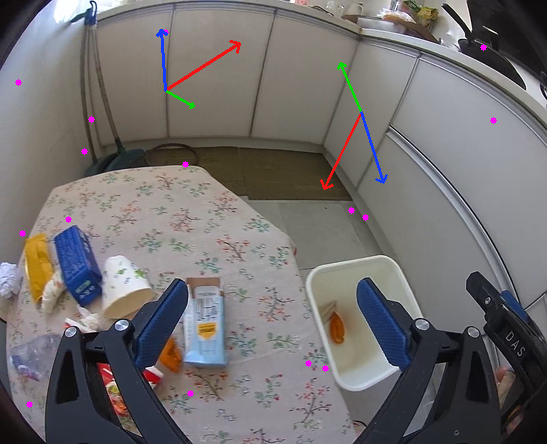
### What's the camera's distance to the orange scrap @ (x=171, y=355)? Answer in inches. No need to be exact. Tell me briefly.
About 8 in.

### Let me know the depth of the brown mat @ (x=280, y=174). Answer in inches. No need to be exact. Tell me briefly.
Approximately 38 in.

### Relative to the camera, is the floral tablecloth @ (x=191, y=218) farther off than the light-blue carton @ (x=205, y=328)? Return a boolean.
True

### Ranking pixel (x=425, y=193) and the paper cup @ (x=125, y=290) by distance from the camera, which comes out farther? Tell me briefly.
Farther: pixel (x=425, y=193)

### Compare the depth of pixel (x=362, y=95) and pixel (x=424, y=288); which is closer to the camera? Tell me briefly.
Looks like pixel (x=424, y=288).

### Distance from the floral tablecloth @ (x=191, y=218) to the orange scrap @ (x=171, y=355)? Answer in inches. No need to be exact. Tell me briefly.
It comes to 9 in.

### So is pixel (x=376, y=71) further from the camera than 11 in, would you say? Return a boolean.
True

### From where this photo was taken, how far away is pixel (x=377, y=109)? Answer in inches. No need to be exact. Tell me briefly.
Estimated at 26 in.

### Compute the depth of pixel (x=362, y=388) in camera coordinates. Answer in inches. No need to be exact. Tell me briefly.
Its depth is about 9 in.

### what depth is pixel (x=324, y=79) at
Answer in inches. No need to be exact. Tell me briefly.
Estimated at 31 in.

